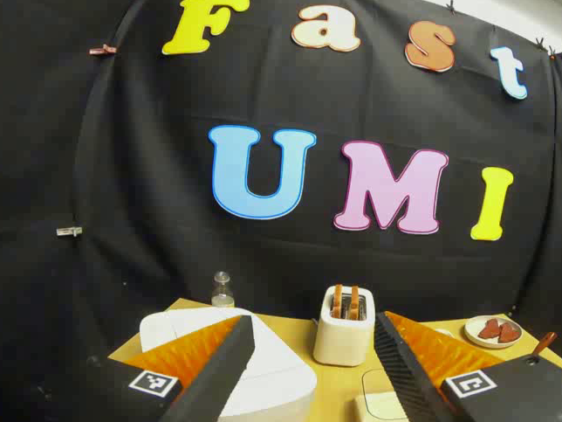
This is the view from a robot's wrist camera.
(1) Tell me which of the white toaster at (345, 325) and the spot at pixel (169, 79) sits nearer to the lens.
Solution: The white toaster at (345, 325).
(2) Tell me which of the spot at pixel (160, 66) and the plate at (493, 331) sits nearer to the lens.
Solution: The plate at (493, 331).
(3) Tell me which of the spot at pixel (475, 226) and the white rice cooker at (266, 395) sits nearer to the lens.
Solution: The white rice cooker at (266, 395).
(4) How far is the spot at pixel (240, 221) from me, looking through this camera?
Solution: 85.8 cm.
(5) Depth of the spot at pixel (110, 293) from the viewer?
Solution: 86.4 cm.
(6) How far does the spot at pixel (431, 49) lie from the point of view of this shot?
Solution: 72.0 cm.
